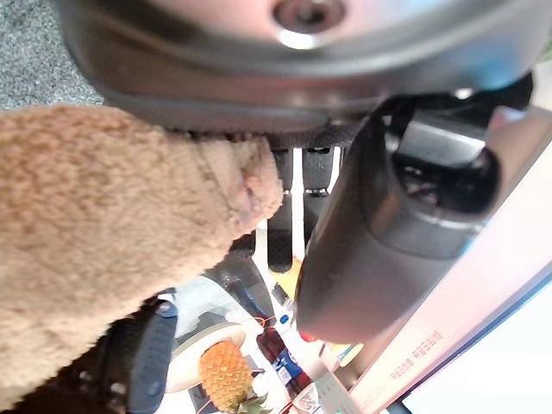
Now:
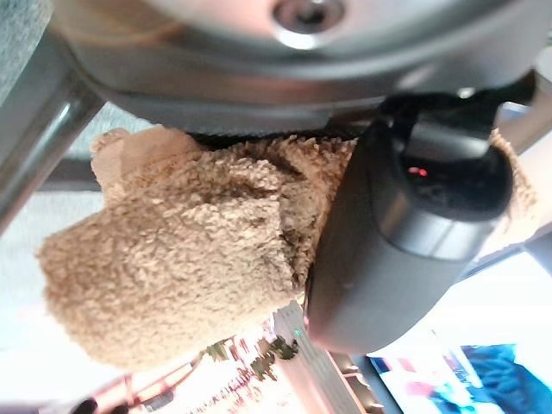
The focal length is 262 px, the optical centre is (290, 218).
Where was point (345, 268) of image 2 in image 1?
on the gripper
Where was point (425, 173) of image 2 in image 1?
on the gripper
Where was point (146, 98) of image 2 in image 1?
on the gripper
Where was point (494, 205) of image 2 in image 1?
on the gripper
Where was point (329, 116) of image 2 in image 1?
on the gripper
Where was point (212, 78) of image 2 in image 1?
on the gripper
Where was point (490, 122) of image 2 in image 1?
on the gripper
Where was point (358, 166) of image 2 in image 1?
on the gripper
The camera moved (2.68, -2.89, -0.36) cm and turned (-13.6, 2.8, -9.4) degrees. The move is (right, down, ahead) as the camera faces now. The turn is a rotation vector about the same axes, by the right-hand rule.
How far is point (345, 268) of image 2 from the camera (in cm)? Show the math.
In image 1: it moves with the camera, so can't triangulate
Depth ≈ 7.1 cm
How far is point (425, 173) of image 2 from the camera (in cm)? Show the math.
In image 1: it moves with the camera, so can't triangulate
Depth ≈ 5.4 cm
